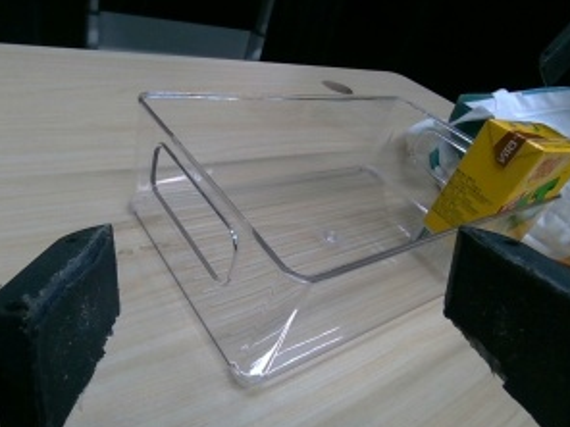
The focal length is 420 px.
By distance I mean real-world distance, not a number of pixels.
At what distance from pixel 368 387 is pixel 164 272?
0.430ft

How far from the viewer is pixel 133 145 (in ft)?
1.111

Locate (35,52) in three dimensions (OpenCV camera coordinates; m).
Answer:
(-0.261, -0.169, 0.417)

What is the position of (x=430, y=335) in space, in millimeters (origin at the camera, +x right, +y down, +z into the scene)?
(92, 78, 274)

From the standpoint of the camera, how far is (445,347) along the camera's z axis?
0.270 m

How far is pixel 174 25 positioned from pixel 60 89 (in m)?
0.979

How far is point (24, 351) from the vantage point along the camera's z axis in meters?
0.057

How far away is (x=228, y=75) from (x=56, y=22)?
80.9 centimetres

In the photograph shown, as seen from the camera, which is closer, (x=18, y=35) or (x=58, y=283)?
(x=58, y=283)

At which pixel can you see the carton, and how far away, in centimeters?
(501,168), 27.3 centimeters

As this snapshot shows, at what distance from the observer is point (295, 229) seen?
317 mm

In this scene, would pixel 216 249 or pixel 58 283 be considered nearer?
pixel 58 283

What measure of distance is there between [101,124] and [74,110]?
30mm

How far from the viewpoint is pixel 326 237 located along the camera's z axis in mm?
322

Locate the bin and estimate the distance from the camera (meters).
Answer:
(193, 204), 0.230 meters

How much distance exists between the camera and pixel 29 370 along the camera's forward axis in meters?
0.058

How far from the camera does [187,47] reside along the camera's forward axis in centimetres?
128.6

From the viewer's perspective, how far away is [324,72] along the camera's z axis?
677 mm
